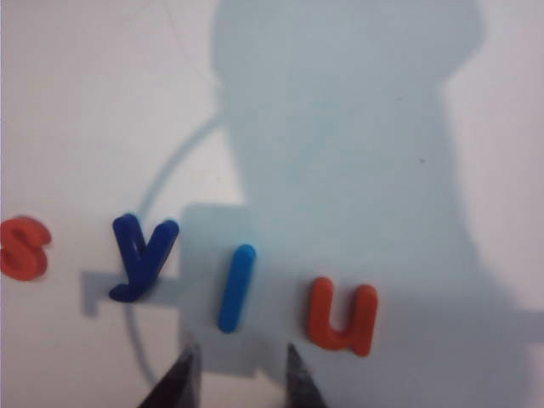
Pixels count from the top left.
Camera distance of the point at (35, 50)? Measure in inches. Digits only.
5.4
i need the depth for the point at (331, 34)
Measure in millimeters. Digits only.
123
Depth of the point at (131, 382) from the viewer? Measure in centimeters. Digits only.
15.2
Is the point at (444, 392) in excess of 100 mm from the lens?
Yes
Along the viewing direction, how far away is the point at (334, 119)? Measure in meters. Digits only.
0.126
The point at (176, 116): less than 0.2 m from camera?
Yes
